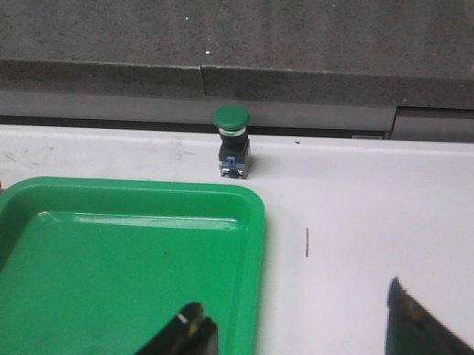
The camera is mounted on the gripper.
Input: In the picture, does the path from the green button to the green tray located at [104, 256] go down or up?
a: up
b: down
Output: b
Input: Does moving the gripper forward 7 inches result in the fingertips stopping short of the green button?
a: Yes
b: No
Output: a
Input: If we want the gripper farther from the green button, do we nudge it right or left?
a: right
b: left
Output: a
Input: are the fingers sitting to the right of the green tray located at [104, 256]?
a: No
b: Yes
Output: b
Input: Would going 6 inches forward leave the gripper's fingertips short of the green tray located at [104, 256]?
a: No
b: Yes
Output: b
